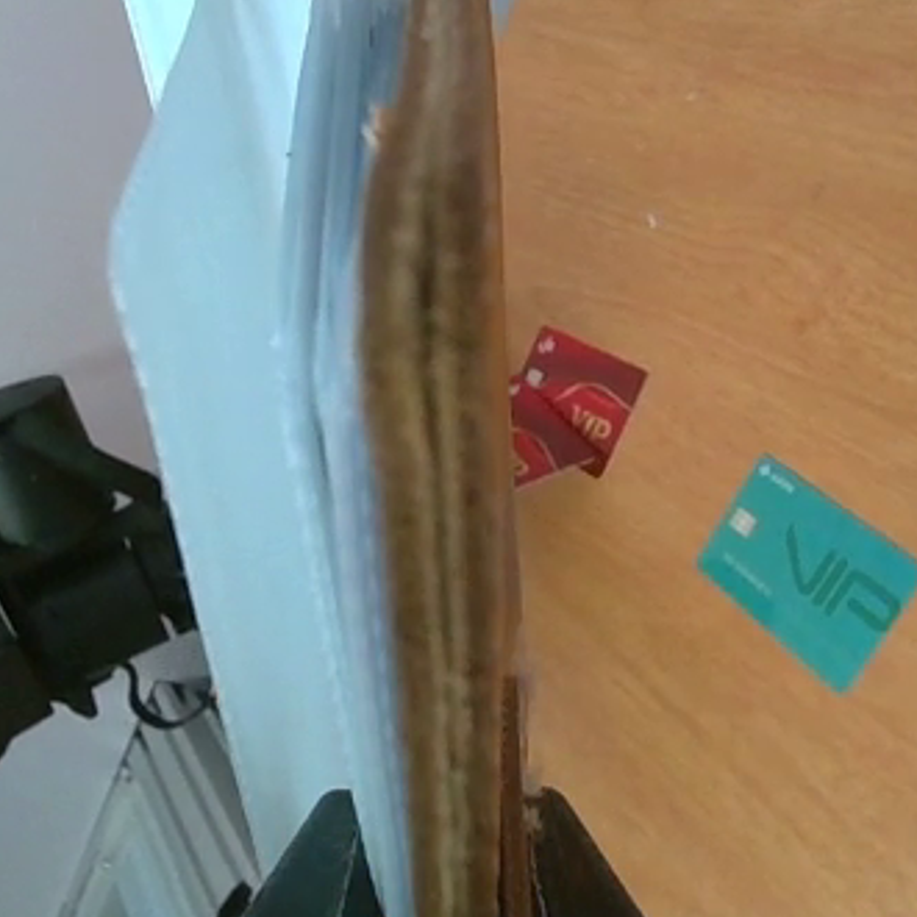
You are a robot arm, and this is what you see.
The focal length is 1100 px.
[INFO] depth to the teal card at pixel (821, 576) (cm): 39.6
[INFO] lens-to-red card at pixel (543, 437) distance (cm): 53.6
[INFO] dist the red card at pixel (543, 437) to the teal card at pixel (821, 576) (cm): 17.3
